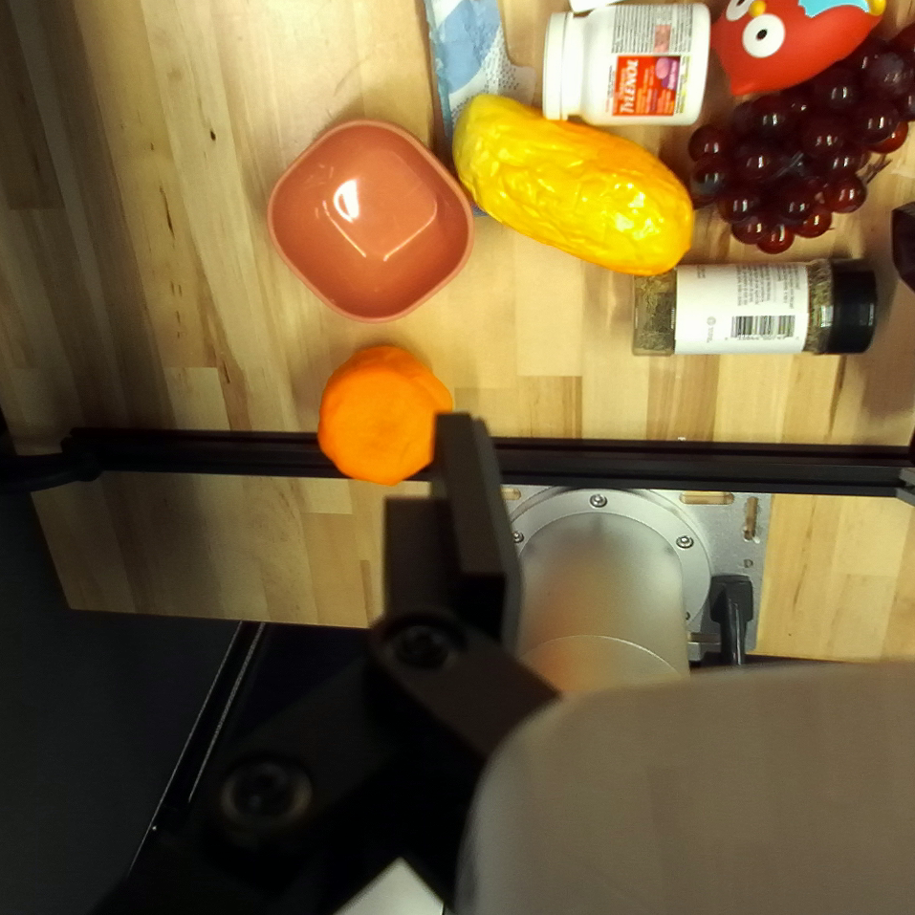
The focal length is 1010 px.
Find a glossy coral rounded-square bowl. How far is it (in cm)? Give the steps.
Pixel: (366, 202)
Edge pixels: (307, 149), (434, 292)
Size in pixels = √((434 - 307)² + (292 - 149)²) = 191 px
Real size ≈ 9.5 cm
Depth = focal length × real size / size in pixels = 1010 × 9.5 / 191 = 50.2 cm
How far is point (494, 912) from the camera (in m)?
0.066
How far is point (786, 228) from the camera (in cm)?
45.7
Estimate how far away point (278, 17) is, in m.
0.486
